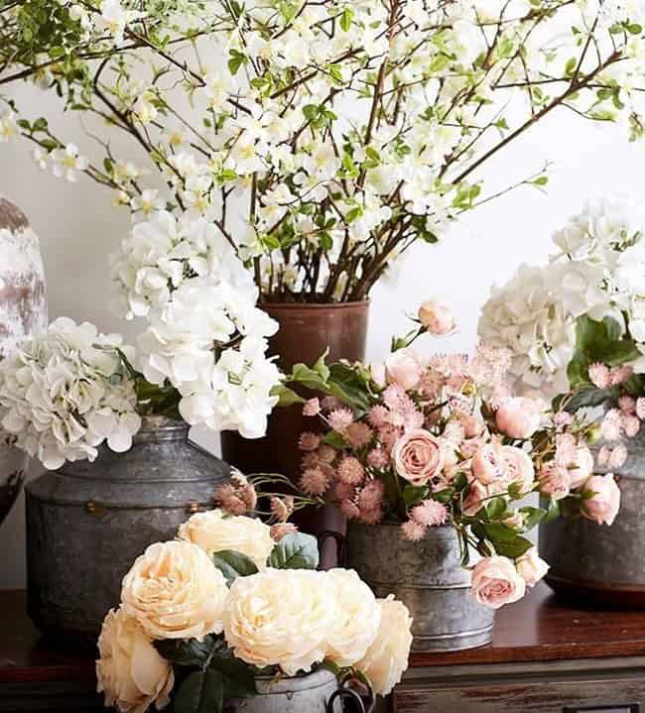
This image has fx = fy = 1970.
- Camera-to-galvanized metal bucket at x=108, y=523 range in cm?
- 217 cm
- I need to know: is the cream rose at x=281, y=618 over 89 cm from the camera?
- Yes
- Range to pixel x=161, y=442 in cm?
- 221 cm
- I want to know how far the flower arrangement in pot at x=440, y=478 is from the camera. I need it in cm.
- 212 cm
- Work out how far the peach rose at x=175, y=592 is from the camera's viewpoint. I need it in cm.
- 194 cm
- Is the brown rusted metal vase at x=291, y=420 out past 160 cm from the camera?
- Yes
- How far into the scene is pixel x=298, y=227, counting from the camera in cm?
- 234 cm
